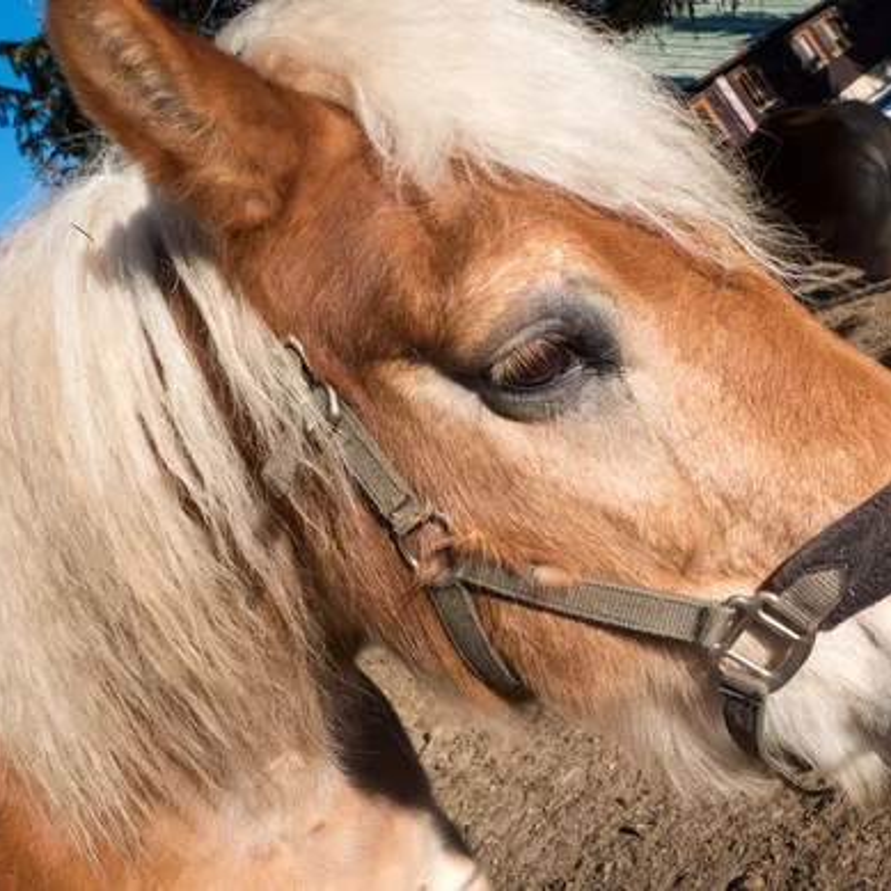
i wonder if the halter buckle at 747,667 is wider than 0.1 m no
Work out how far the halter buckle at 747,667 is from the camera's viewpoint. 0.601 m
